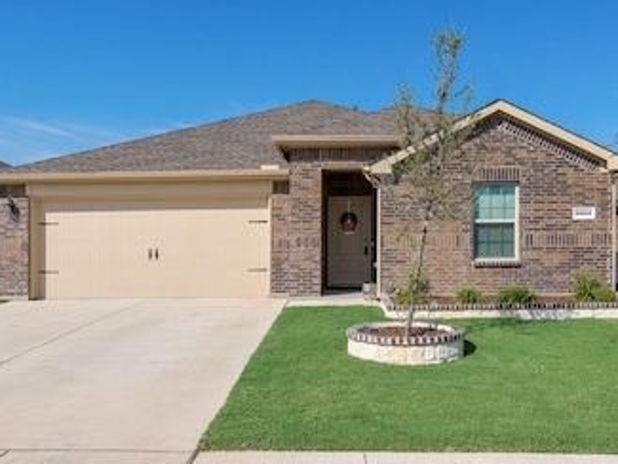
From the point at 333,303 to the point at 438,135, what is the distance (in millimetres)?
5155

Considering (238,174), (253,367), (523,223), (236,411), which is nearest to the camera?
(236,411)

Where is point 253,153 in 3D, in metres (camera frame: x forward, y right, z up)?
(13.89, -1.28, 1.92)

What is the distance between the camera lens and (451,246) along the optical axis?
35.1ft

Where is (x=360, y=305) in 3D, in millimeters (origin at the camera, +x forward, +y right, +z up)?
(10990, 1079, -1493)

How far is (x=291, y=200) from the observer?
490 inches

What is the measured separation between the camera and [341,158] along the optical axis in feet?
40.3

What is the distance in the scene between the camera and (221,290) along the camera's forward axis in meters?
12.9

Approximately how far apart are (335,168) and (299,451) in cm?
884

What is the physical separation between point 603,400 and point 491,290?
5874 mm

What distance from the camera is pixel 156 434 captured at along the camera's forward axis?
455cm

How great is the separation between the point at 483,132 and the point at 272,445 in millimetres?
8447

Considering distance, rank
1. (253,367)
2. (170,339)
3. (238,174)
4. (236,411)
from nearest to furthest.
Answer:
(236,411)
(253,367)
(170,339)
(238,174)

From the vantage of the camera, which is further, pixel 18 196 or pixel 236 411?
pixel 18 196

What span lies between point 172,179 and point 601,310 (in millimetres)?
9452

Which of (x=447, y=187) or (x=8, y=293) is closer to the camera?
(x=447, y=187)

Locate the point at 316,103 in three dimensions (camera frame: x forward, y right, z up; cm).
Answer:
(1746, 33, 399)

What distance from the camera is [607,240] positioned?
10.4 metres

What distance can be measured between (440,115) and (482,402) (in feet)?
12.1

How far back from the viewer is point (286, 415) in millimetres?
4749

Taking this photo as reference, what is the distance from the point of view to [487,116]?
1067 centimetres

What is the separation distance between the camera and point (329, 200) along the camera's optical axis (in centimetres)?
1373

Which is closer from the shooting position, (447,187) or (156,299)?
(447,187)
